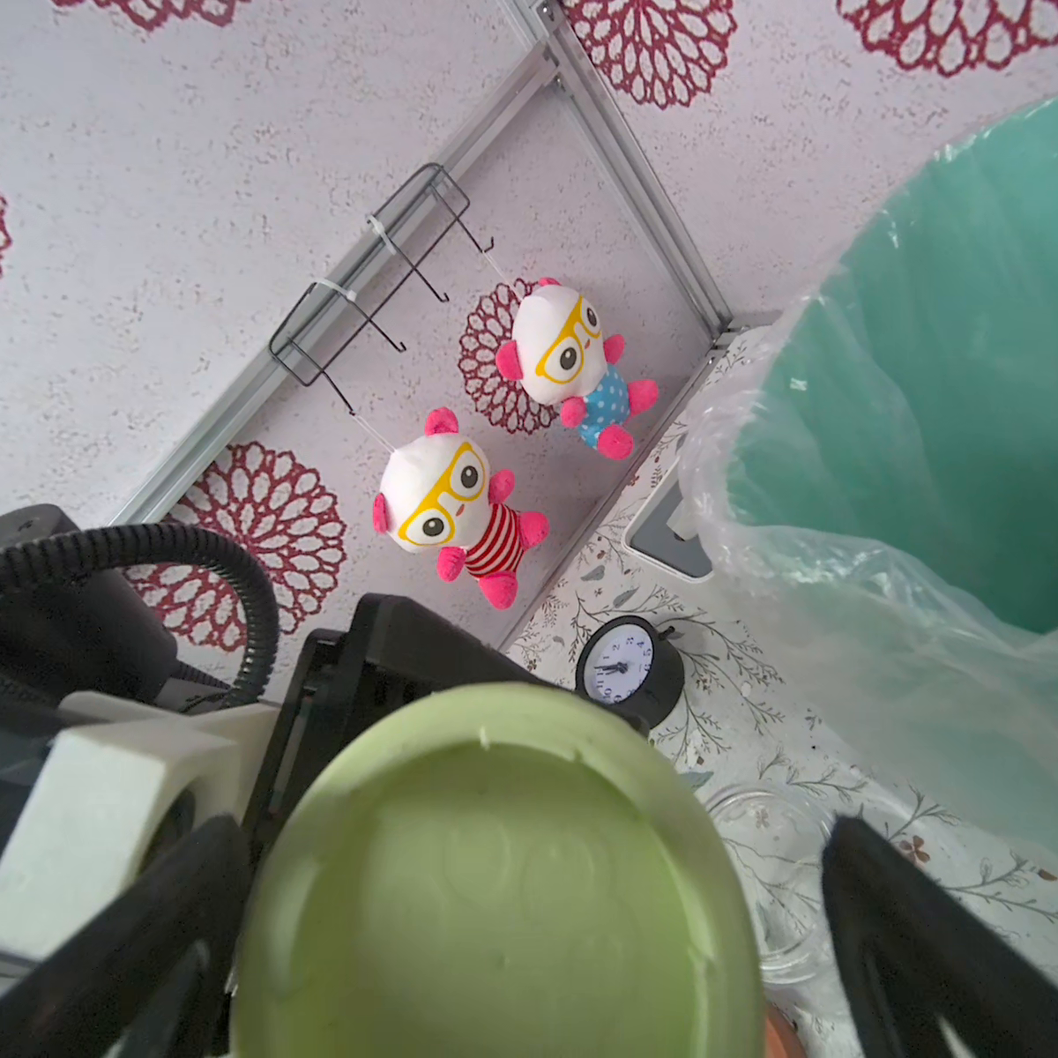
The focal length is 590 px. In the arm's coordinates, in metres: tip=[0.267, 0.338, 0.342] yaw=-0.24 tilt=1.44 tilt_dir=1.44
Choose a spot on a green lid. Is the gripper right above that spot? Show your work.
Green lid: at (493, 949)
Going straight down, the gripper lands at: (540, 855)
Offset right in the image ≈ -0.005 m
Offset up in the image ≈ -0.012 m
Image right, in the arm's axes = (cos(yaw), sin(yaw)) = (cos(-0.24), sin(-0.24)) = (0.971, -0.238)
Image up, in the arm's axes = (-sin(yaw), cos(yaw)) = (0.238, 0.971)
Move = offset right × image right + offset up × image up = -0.005 × (0.971, -0.238) + (-0.012) × (0.238, 0.971) = (-0.008, -0.010) m
Goal = tip + move = (0.267, 0.338) + (-0.008, -0.010) = (0.259, 0.328) m
Length of the move = √((-0.008)² + (-0.010)²) = 0.013 m
Lined up (within 0.02 m)? 0.013 < 0.02, so yes
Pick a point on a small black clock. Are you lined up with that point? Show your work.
Small black clock: at (628, 663)
Going straight down, the gripper lands at: (540, 855)
Offset right in the image ≈ -0.131 m, ignoring height (the point only appears right of the landing spot because of the viewpoint)
Offset up in the image ≈ 0.295 m
Image right, in the arm's axes = (cos(yaw), sin(yaw)) = (cos(-0.24), sin(-0.24)) = (0.971, -0.238)
Image up, in the arm's axes = (-sin(yaw), cos(yaw)) = (0.238, 0.971)
Move = offset right × image right + offset up × image up = -0.131 × (0.971, -0.238) + 0.295 × (0.238, 0.971) = (-0.057, 0.318) m
Goal = tip + move = (0.267, 0.338) + (-0.057, 0.318) = (0.210, 0.656) m
Length of the move = √((-0.057)² + 0.318²) = 0.323 m
Lined up (within 0.02 m)? 0.323 ≥ 0.02, so no
